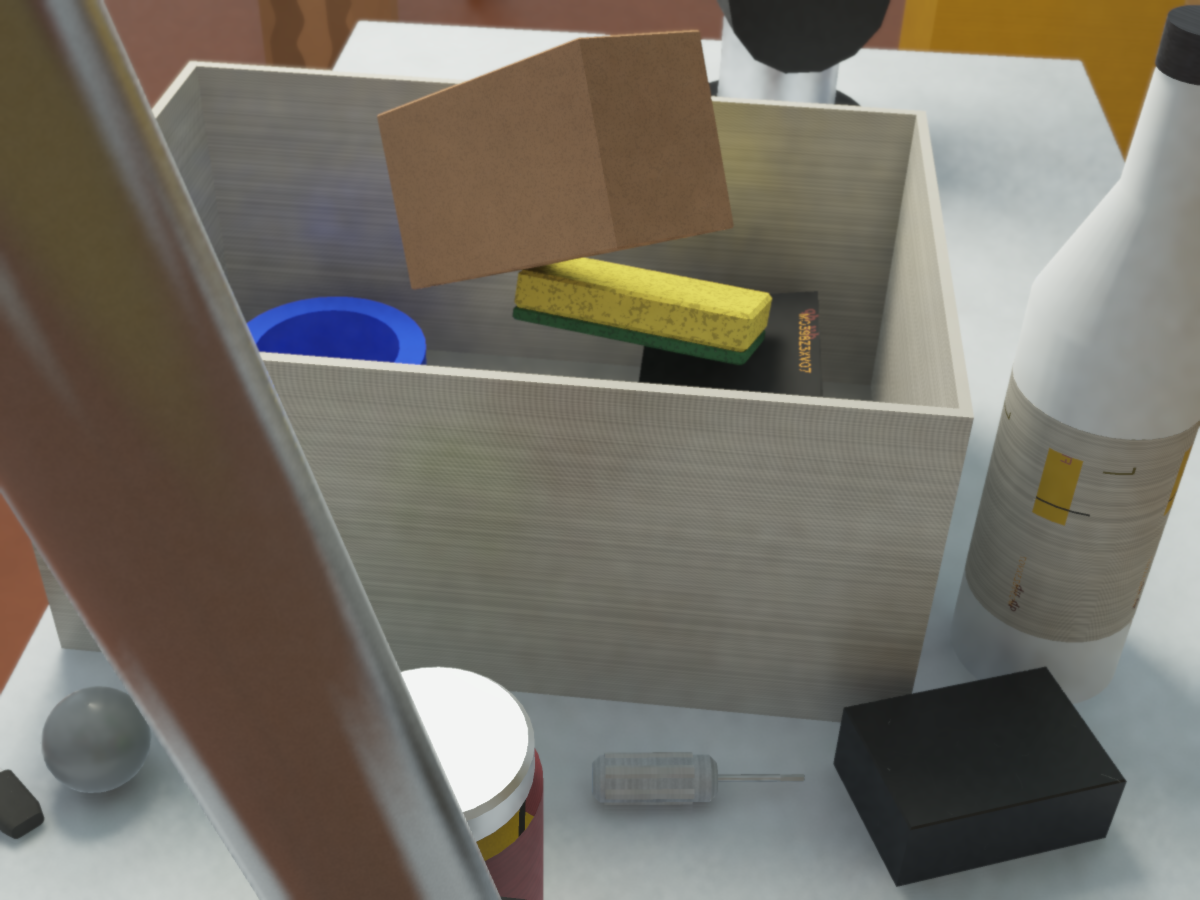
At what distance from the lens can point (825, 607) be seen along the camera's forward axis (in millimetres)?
611

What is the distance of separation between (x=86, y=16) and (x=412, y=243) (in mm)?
497

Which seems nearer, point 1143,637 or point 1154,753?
point 1154,753

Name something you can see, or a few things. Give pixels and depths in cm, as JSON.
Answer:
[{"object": "bottle", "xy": [1096, 411], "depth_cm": 56.6}, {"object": "ball", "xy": [95, 739], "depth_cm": 58.6}]

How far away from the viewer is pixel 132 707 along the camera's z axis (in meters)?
0.60

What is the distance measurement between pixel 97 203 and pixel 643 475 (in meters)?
0.39

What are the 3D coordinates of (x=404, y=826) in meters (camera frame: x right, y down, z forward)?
(-0.040, 0.076, 0.301)

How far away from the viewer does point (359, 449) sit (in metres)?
0.58

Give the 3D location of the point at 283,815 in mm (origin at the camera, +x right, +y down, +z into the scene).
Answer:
(-60, 69, 282)

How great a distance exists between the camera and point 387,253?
2.716ft

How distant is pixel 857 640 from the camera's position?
0.62m

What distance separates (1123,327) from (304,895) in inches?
14.89

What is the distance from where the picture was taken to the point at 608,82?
1.915ft

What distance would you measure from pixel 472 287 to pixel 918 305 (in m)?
0.27

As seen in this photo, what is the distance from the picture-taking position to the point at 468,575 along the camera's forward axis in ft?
2.04

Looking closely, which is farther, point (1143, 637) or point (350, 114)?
point (350, 114)

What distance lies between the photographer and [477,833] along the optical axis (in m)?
0.44

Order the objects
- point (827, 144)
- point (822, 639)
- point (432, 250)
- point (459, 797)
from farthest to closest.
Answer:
1. point (827, 144)
2. point (432, 250)
3. point (822, 639)
4. point (459, 797)
